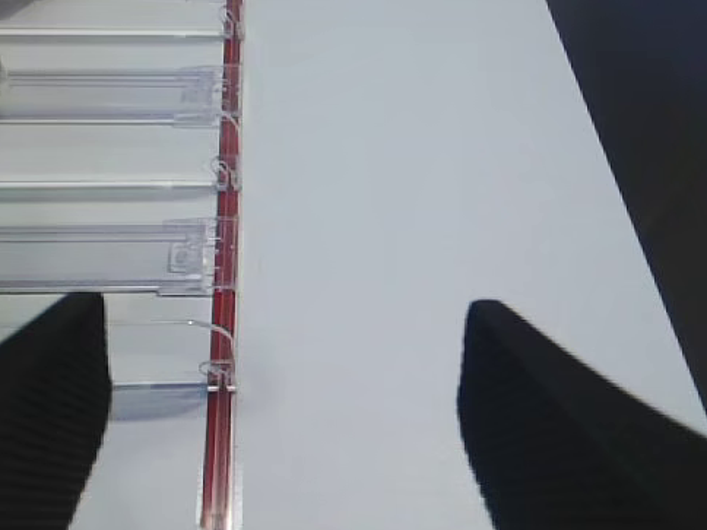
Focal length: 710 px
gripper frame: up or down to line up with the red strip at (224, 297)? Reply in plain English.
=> You'd move down.
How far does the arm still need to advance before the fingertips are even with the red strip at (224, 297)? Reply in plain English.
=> It's 13.4 cm.
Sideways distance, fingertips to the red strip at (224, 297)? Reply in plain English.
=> Just about 2.6 cm to the left.
